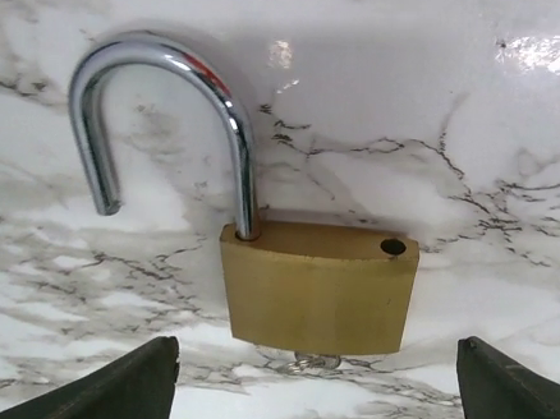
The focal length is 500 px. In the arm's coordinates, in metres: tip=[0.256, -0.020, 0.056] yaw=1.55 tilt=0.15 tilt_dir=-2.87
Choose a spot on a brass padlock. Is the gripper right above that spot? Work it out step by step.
Brass padlock: at (316, 289)
Going straight down, the gripper lands at: (323, 284)
Offset right in the image ~ -0.003 m
Offset up in the image ~ -0.002 m
Image right, in the arm's axes = (cos(yaw), sin(yaw)) = (cos(1.55), sin(1.55)) = (0.021, 1.000)
Image up, in the arm's axes = (-sin(yaw), cos(yaw)) = (-1.000, 0.021)
Move = offset right * image right + offset up * image up = -0.003 * (0.021, 1.000) + (-0.002) * (-1.000, 0.021) = (0.002, -0.003) m
Goal = tip + move = (0.256, -0.020) + (0.002, -0.003) = (0.258, -0.023) m
Distance to move = sqrt(0.002**2 + (-0.003)**2) = 0.004 m
Lined up (within 0.02 m)? 0.004 < 0.02, so yes
